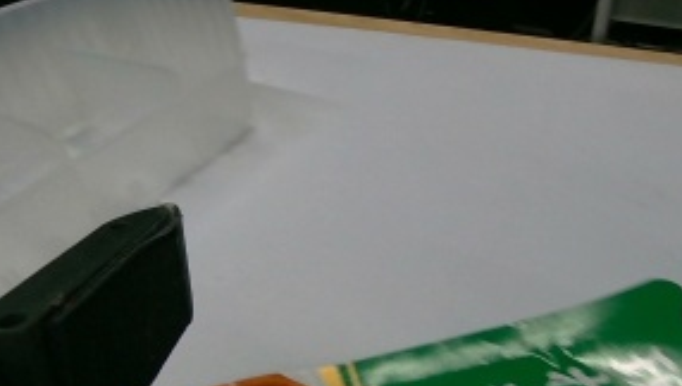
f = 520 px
(1) Along the optical axis, what's the offset from the spot at pixel <459, 189> to the spot at pixel <339, 41>? No need to be exact.
Solution: 20 centimeters
(2) Of the spot at pixel <423, 320> and the spot at pixel <122, 72>, which is a longer way from the camera?
Solution: the spot at pixel <122, 72>
(3) Is the distance from the camera to the spot at pixel <292, 151> greater than the distance to the spot at pixel <375, 265>? (Y/N)
Solution: Y
(4) Depth of the spot at pixel <490, 265> from the viewer? No need to be exact.
Solution: 24 centimeters
